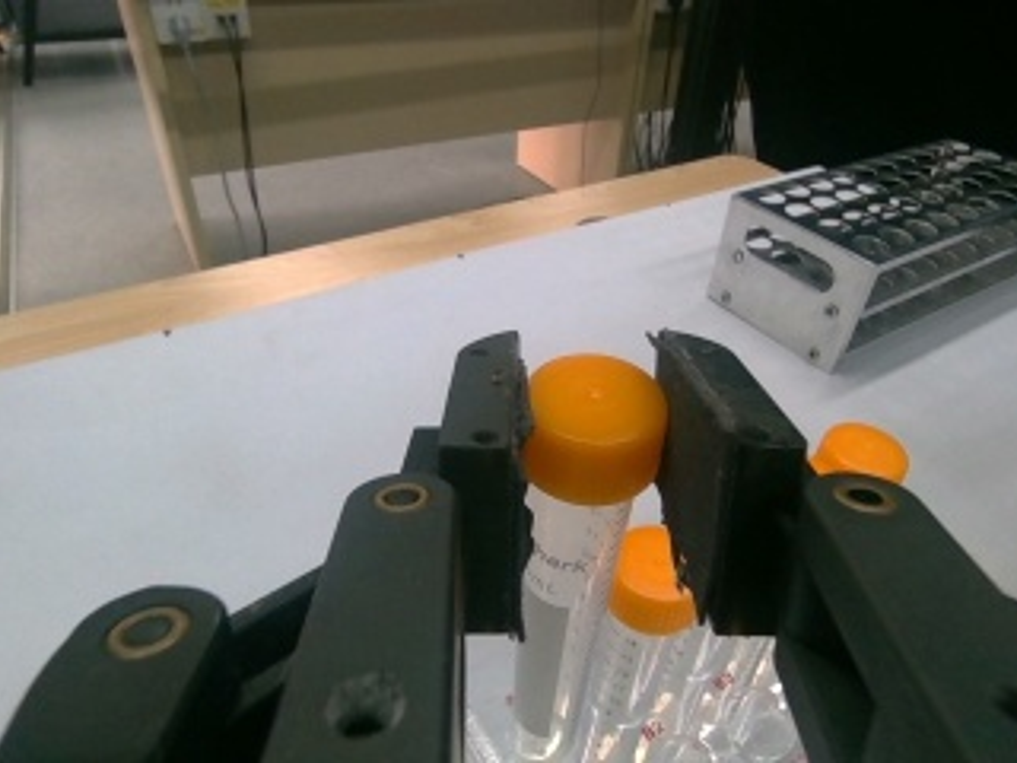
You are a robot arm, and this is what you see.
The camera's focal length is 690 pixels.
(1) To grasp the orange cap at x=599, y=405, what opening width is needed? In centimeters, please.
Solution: 1.8 cm
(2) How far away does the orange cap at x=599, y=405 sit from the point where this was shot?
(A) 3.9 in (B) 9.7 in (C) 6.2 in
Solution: A
